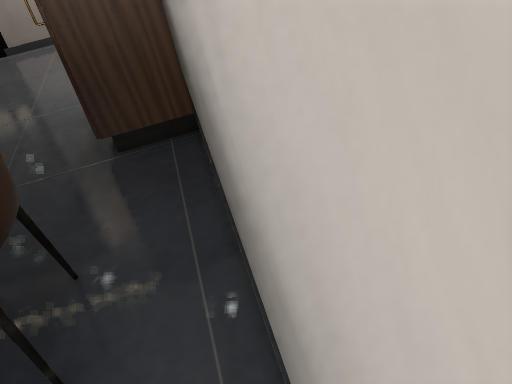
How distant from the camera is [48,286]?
58.11 inches

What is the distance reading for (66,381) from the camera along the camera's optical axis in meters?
1.170

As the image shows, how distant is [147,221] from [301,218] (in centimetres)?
146.7

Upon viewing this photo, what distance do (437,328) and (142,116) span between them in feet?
6.775

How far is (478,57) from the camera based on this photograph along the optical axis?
0.225ft

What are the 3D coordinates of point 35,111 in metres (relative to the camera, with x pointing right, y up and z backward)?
(-1.340, 0.489, -2.785)

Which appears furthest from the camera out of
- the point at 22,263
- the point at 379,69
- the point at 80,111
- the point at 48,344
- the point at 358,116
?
the point at 80,111

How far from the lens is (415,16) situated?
3.23 inches

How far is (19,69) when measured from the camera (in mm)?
3607

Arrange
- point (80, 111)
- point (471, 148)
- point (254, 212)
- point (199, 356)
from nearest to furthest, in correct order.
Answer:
point (471, 148) → point (254, 212) → point (199, 356) → point (80, 111)

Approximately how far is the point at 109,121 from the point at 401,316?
2.058m

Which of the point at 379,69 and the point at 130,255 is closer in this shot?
the point at 379,69

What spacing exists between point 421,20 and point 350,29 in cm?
3.3

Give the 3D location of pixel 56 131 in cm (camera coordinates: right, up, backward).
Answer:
(-107.9, 32.7, -247.8)

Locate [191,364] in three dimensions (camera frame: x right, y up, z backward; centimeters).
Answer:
(-16.1, -42.9, -114.1)

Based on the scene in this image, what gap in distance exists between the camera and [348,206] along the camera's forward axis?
15.9 centimetres

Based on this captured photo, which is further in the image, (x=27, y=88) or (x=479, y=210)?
(x=27, y=88)

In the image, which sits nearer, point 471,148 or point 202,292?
point 471,148

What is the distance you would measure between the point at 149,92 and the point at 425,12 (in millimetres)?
2042

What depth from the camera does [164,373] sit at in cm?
113.4

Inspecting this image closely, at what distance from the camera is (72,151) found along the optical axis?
7.356 feet

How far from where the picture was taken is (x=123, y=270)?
1.470m

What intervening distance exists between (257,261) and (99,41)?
1.411 metres
